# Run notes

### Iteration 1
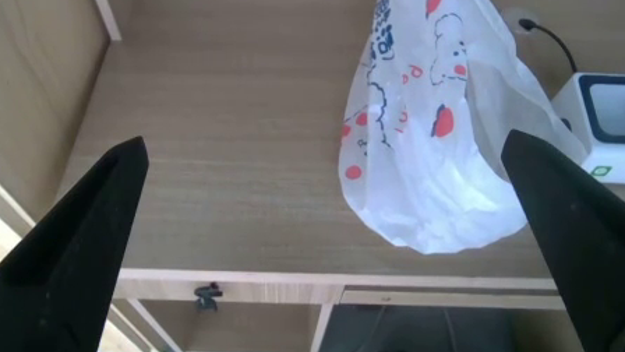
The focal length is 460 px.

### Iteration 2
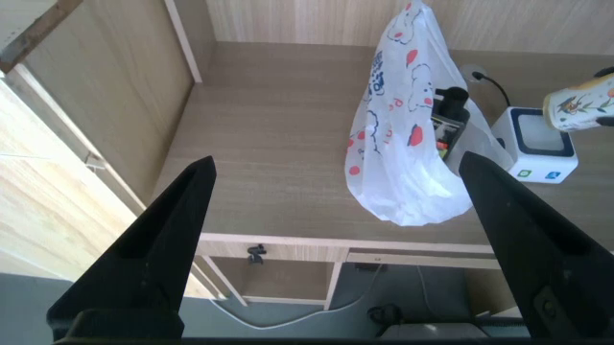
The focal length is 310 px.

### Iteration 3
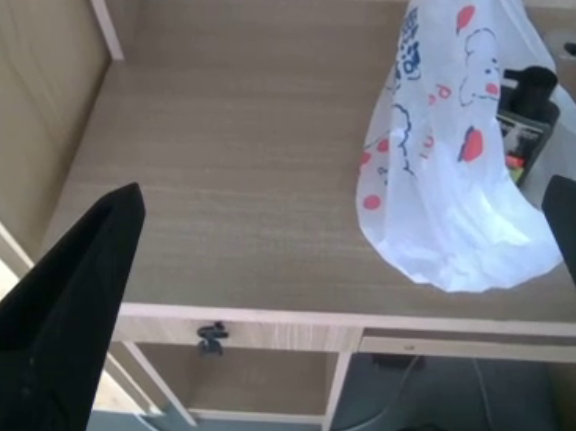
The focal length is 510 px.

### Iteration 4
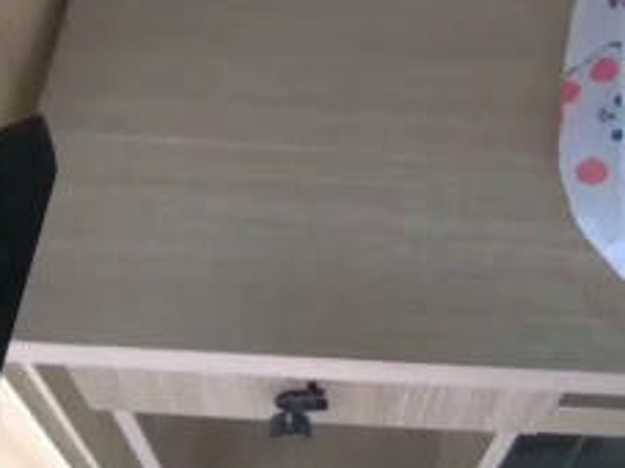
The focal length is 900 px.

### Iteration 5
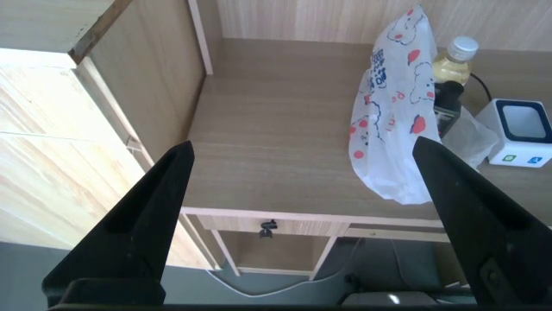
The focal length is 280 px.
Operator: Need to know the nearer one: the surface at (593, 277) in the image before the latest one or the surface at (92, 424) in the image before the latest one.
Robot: the surface at (593, 277) in the image before the latest one
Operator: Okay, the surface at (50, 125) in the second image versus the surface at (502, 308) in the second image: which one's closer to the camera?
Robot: the surface at (50, 125) in the second image
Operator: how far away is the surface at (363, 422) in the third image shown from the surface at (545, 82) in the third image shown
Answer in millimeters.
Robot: 836 millimetres
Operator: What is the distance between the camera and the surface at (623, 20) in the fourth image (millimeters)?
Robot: 495 millimetres
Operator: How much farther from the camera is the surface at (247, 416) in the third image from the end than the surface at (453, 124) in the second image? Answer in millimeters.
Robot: 552 millimetres
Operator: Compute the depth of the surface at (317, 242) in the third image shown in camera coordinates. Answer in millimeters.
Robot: 509 millimetres
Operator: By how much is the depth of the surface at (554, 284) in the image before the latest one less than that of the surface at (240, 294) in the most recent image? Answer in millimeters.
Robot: 553 millimetres
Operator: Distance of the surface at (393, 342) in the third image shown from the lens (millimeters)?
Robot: 567 millimetres
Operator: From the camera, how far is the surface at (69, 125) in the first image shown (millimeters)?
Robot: 534 millimetres
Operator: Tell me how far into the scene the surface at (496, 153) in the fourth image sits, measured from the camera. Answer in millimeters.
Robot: 534 millimetres
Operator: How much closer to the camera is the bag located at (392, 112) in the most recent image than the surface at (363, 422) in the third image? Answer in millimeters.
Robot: 622 millimetres
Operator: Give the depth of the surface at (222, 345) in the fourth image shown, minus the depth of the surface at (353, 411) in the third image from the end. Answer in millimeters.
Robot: -625 millimetres
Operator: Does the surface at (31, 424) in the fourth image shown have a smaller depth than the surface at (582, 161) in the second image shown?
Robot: no
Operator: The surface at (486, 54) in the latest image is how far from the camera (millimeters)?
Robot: 714 millimetres
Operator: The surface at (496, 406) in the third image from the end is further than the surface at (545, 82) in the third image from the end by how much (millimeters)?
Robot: 649 millimetres
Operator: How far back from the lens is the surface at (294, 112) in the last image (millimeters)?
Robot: 593 millimetres
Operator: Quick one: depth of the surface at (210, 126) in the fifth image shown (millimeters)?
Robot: 569 millimetres
